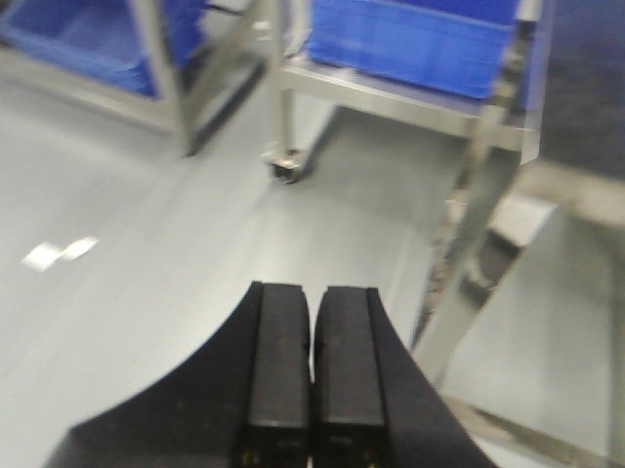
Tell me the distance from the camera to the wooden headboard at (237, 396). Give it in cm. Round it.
This photo doesn't show any wooden headboard.
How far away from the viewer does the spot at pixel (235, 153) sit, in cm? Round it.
It's roughly 135 cm from the lens.
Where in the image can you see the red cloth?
There isn't a red cloth in this view.
